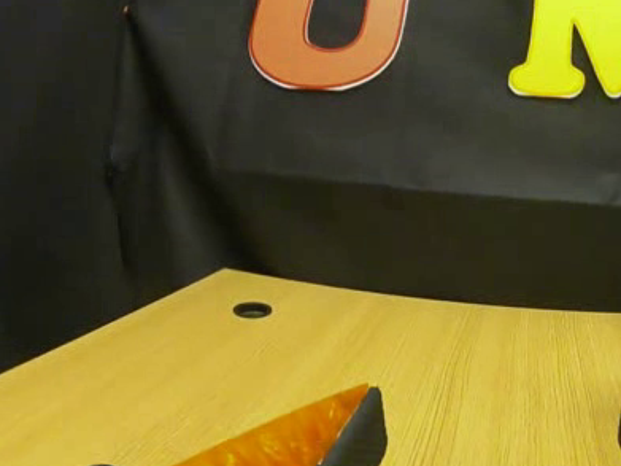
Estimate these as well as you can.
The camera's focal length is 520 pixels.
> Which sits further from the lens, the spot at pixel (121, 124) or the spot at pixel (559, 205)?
spot at pixel (121, 124)
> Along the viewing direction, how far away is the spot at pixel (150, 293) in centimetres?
90.9
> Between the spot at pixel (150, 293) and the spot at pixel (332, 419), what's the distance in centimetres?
83.6
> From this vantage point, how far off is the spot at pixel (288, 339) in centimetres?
60.5
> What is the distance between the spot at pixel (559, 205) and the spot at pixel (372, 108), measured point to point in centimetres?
31.4
